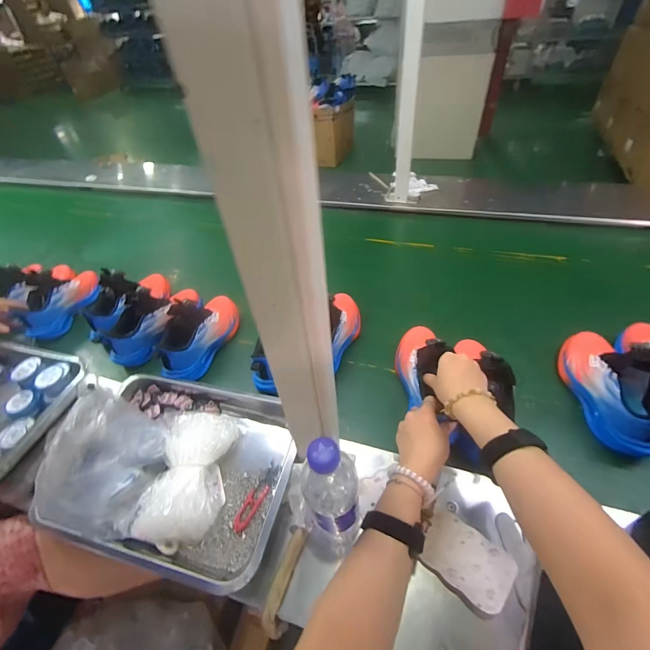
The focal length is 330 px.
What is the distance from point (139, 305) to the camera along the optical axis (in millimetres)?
691

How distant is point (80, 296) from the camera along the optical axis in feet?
2.838

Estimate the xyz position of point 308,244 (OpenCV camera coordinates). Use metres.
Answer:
(-0.012, -0.056, 0.233)

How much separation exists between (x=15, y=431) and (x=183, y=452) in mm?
352

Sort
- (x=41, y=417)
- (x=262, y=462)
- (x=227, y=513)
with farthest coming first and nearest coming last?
(x=41, y=417) > (x=262, y=462) > (x=227, y=513)

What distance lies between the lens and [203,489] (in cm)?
47.6

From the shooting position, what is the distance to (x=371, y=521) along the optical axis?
15.15 inches

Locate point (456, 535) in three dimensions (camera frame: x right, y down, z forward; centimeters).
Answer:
(17.1, 27.4, 43.5)

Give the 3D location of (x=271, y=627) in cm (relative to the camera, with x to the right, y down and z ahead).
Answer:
(-6.6, 37.0, 40.8)

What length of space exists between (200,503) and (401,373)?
39.1 cm

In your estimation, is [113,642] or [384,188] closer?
[113,642]

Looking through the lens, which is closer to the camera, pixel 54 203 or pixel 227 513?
pixel 227 513

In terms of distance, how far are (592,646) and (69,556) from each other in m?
0.691

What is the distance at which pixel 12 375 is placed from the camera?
646 millimetres

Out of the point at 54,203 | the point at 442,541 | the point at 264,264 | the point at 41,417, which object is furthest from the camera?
the point at 54,203

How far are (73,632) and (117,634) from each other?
0.185 metres

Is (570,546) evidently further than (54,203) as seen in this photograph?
No

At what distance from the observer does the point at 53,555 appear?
0.529 meters

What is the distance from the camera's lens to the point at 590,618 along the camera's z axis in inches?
10.05

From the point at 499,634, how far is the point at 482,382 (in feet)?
0.958

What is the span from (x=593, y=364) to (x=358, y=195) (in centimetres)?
85.1

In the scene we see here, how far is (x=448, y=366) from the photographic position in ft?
1.599

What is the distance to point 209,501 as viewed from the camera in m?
0.470
